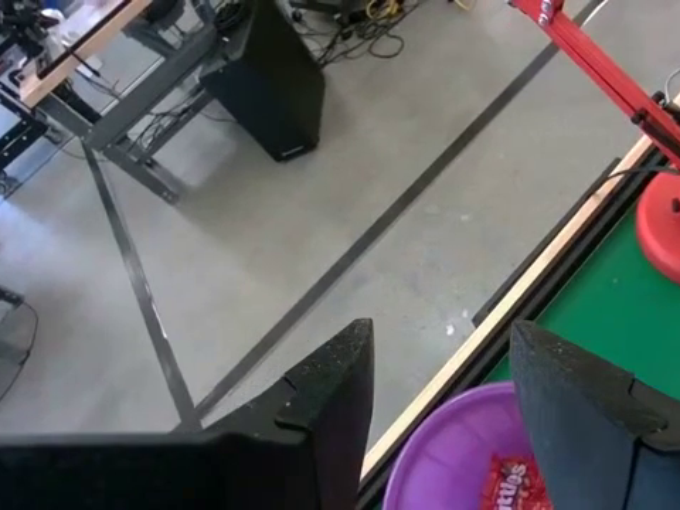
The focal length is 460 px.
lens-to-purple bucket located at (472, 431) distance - 0.32 m
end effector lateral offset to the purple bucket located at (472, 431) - right: 0.04 m
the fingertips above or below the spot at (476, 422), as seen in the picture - above
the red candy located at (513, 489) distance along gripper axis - 0.17 m
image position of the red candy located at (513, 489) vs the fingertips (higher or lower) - lower
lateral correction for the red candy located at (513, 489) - right
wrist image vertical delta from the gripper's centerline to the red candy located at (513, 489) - down: 0.22 m
